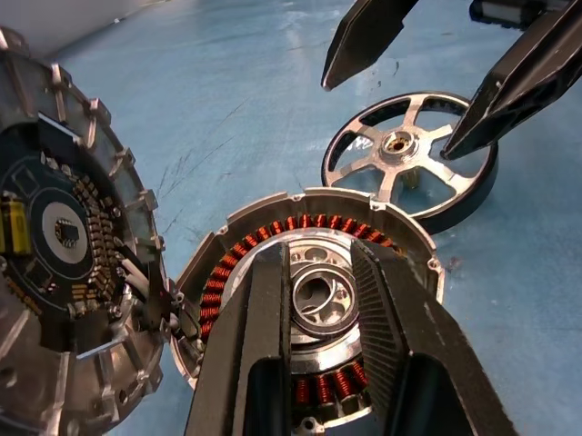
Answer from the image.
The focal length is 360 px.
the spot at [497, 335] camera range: 12.8 cm
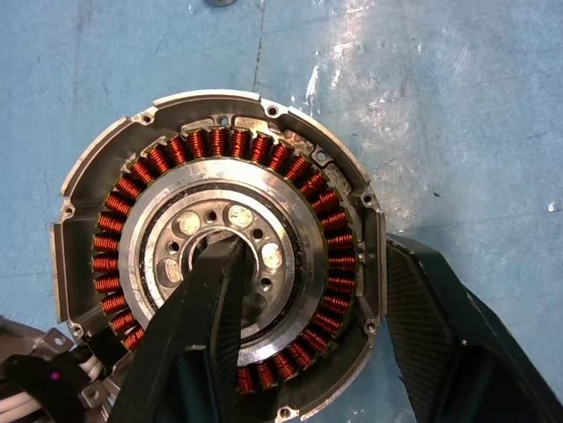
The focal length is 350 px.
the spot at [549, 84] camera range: 11.1 cm
